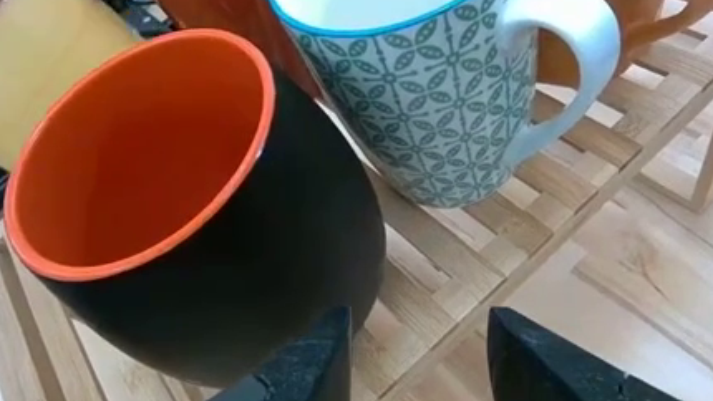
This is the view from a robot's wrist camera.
In terms of distance to the camera, between pixel (589, 151) and pixel (164, 252) the larger belongs to pixel (589, 151).
In terms of distance to the camera, between pixel (63, 267) and pixel (388, 367) the larger belongs to pixel (388, 367).
In terms of distance to the camera, between pixel (120, 83) and pixel (256, 55) the larger belongs to pixel (120, 83).
The distance from the camera to pixel (509, 95) is 18.4 cm.
Between pixel (63, 267) and pixel (589, 151), the distance is 20.5 cm.
Pixel (388, 367) lies at a distance from pixel (256, 55) of about 12.5 cm.
